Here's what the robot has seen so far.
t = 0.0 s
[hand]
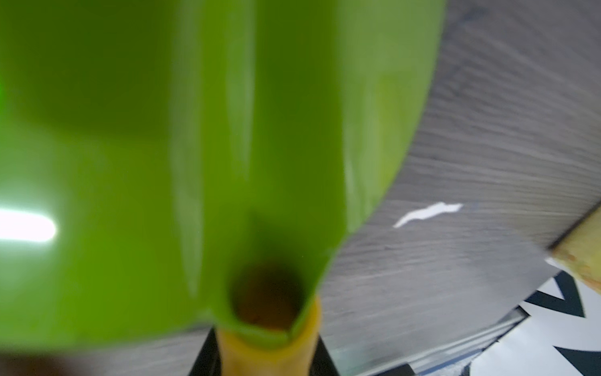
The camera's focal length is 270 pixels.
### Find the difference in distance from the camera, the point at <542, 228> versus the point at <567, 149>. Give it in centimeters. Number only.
5.5

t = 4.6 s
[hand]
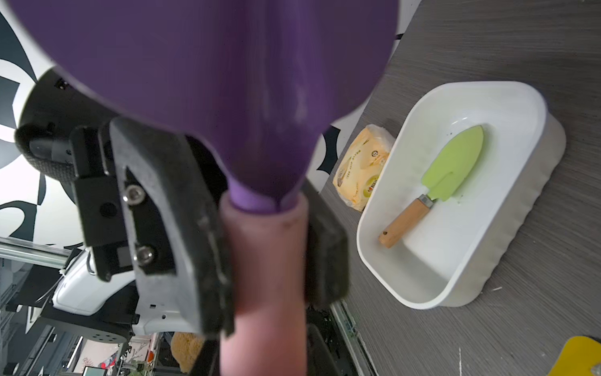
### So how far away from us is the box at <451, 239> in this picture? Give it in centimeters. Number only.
37.0

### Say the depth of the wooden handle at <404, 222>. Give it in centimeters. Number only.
40.1

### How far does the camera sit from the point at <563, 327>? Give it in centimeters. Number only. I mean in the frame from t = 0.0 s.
34.9

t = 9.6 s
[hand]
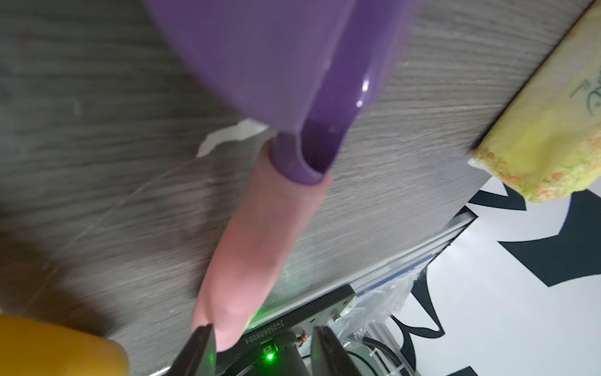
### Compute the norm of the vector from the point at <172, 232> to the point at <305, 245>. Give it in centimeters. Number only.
8.0

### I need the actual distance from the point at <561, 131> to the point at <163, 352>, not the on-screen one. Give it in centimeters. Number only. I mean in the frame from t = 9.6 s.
23.8

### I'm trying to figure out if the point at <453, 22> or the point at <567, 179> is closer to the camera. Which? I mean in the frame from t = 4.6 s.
point at <567, 179>

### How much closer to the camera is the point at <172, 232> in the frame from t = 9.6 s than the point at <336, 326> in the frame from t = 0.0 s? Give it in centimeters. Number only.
5.3

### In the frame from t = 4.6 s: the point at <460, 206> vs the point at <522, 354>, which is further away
point at <460, 206>

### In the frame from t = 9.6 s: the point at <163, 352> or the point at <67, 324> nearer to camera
point at <67, 324>

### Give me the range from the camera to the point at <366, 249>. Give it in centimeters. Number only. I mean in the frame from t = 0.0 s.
10.5

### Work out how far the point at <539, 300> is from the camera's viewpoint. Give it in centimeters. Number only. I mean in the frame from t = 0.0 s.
36.1

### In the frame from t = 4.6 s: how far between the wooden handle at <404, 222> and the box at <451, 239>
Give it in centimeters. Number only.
5.9

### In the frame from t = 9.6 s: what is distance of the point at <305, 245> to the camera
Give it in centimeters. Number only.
15.2

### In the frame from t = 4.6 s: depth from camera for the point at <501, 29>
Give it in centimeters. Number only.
39.0

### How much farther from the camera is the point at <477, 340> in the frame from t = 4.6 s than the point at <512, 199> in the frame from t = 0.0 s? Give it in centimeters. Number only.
18.4

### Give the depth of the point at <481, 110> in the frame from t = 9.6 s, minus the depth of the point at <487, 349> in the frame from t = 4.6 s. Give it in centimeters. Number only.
-14.9

